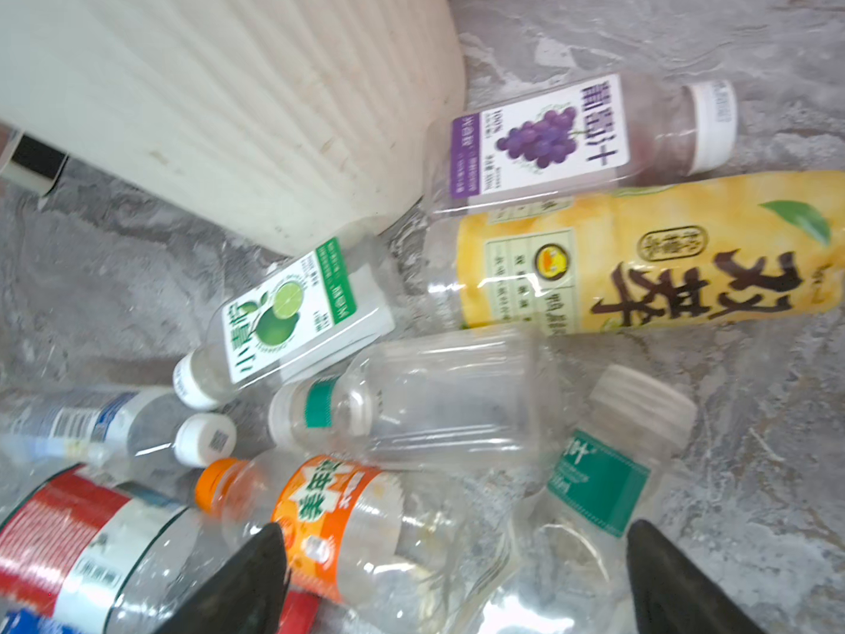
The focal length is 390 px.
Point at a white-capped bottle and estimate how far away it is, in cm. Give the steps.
Position in the image: (606, 132)
Edge pixels: (426, 160), (737, 113)
Size in pixels = √((737 - 426)² + (160 - 113)²) = 315 px
True size ≈ 15.5 cm
Distance = focal length × true size / size in pixels = 390 × 15.5 / 315 = 19.2 cm
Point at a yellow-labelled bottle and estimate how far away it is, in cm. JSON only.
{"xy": [762, 245], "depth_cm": 14.6}
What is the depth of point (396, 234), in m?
0.28
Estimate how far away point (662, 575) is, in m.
0.08
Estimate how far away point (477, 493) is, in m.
0.22
